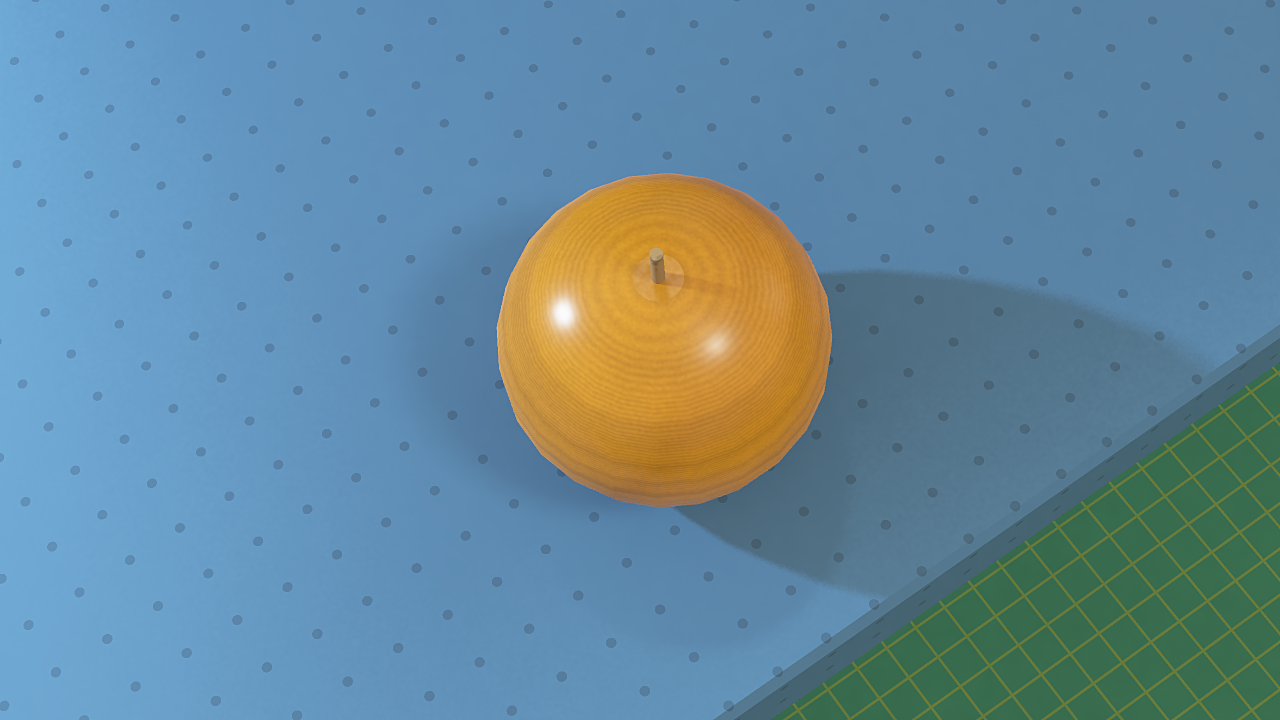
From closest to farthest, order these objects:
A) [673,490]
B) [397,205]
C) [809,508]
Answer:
[673,490] < [809,508] < [397,205]

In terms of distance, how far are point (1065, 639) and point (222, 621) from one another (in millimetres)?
720

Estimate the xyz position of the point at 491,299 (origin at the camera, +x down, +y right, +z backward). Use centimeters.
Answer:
(-1.3, -3.2, -43.0)

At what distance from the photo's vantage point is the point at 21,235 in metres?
0.441

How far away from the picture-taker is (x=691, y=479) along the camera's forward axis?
0.374 metres

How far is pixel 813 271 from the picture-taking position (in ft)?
1.257

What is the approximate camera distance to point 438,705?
0.398 meters

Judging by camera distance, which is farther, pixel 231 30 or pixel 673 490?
pixel 231 30

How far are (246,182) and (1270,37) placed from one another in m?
0.227

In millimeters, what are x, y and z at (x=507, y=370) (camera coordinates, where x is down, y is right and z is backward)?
(2, -25, -382)

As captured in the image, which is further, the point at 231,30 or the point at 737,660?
the point at 231,30

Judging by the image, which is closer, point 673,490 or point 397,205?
point 673,490

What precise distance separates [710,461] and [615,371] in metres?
0.025

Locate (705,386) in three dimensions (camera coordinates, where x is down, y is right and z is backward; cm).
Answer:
(0.5, 1.2, -36.2)

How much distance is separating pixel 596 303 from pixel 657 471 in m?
0.033

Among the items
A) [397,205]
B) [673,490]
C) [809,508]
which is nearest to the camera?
[673,490]

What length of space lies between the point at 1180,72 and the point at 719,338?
0.471ft

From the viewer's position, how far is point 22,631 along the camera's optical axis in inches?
16.04

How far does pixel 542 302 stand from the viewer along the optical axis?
1.217 feet

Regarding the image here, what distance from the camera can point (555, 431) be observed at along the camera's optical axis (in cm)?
37.4

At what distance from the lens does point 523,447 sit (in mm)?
417

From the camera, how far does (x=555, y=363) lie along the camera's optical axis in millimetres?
368

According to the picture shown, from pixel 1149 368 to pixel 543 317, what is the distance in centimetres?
13.2
